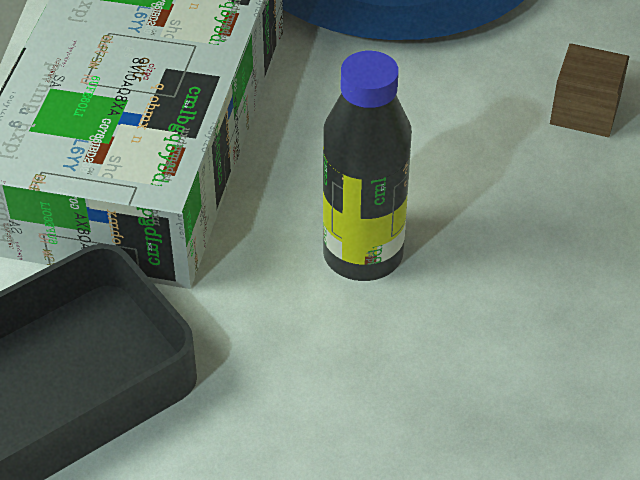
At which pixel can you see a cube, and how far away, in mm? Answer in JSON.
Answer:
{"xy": [589, 90], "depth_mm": 878}

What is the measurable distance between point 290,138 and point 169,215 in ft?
0.501

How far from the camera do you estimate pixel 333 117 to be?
2.469 ft

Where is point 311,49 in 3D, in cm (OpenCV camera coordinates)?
(-0.6, -13.0, 95.9)

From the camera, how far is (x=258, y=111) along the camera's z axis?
36.16 inches

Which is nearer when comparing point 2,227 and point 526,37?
point 2,227

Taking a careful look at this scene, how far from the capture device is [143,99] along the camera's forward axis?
32.64 inches

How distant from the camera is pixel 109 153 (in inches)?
31.47

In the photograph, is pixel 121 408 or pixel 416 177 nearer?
pixel 121 408

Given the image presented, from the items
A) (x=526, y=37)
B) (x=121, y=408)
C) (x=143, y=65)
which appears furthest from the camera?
(x=526, y=37)

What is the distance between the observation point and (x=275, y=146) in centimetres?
89.7

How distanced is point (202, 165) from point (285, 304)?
0.093 meters

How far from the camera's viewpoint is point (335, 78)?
0.940 meters

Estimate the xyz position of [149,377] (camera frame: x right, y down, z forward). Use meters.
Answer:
(-0.089, 0.072, 0.734)

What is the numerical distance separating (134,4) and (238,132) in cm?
10.5

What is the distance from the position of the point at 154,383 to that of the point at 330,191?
14.4cm

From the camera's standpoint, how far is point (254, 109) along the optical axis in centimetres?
91.6

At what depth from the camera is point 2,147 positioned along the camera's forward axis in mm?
802
